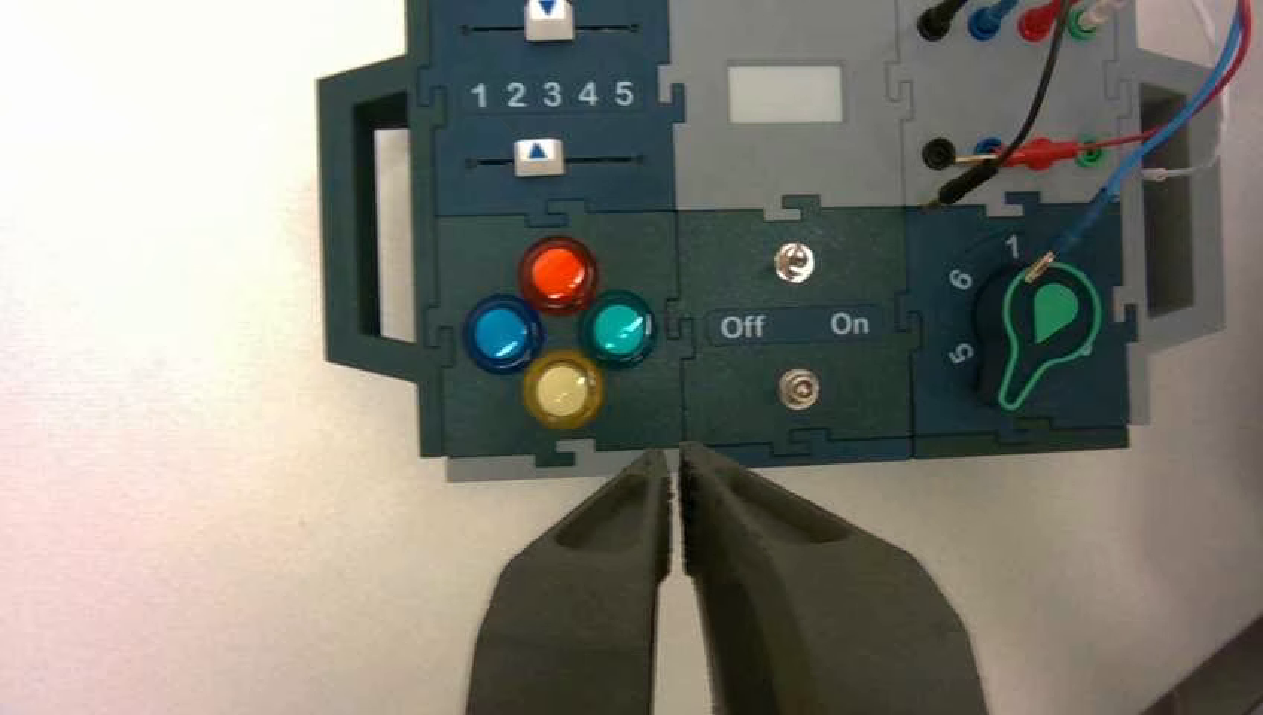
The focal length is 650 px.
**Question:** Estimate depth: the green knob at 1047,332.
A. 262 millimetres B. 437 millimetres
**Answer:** A.

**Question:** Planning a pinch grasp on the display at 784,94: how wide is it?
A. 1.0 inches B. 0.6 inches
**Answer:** A.

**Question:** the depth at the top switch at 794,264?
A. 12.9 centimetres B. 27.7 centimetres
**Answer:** B.

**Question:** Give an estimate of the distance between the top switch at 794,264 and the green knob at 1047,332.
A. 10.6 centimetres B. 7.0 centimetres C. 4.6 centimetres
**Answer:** A.

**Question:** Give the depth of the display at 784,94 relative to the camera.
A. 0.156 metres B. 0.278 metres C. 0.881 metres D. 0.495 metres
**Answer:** B.

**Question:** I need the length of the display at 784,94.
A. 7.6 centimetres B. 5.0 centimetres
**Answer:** B.

